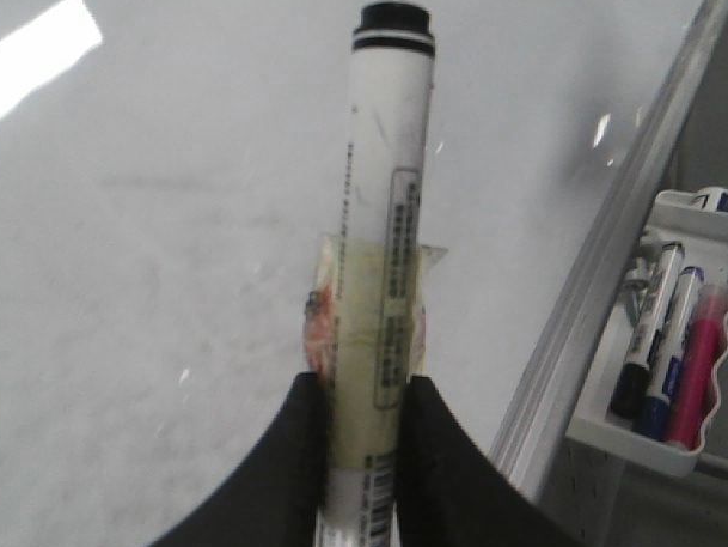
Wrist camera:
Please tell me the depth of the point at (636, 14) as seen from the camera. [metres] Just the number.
0.324
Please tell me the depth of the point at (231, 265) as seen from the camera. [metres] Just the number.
0.171
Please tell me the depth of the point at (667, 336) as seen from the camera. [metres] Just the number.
0.395
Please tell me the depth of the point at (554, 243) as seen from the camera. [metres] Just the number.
0.237
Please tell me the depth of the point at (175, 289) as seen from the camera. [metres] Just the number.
0.161
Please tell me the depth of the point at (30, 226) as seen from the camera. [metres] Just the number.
0.149
